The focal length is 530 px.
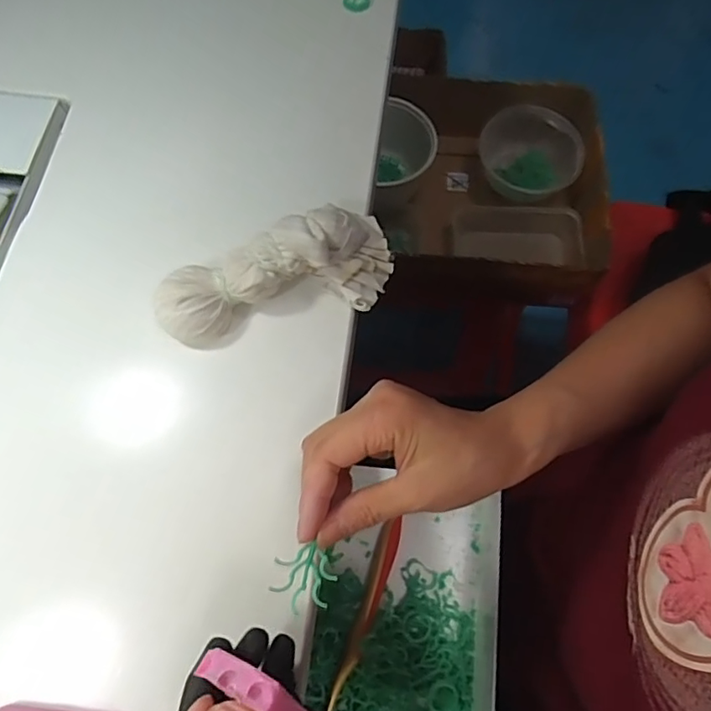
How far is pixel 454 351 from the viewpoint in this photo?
0.97 meters

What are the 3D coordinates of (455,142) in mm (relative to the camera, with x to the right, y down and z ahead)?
(146, -309, 770)

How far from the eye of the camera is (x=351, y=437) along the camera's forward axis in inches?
10.21

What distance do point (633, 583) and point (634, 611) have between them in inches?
0.52

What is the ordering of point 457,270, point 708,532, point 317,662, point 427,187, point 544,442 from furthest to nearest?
1. point 427,187
2. point 457,270
3. point 317,662
4. point 544,442
5. point 708,532

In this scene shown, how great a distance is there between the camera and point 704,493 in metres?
0.22

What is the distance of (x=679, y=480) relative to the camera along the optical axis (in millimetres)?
240

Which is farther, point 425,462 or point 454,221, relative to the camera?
point 454,221

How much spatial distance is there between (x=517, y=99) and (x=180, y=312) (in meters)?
0.58

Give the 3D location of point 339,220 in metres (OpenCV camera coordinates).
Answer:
(-0.010, -0.088, 0.352)

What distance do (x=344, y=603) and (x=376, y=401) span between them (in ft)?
0.75

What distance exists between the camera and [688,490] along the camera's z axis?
23.3 centimetres

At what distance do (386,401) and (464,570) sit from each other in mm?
223

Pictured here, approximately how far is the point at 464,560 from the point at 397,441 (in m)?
0.21

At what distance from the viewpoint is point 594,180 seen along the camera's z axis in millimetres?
650

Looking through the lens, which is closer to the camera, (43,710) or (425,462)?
(425,462)

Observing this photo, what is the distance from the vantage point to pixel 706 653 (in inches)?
8.13

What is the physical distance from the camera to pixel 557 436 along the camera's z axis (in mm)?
283

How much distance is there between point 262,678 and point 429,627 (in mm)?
224

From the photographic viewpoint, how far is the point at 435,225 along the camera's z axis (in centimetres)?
71.0

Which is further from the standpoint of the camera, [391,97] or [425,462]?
[391,97]

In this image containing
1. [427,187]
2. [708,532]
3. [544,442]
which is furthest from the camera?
[427,187]

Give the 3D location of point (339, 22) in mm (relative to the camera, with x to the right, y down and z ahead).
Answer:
(-15, -345, 560)
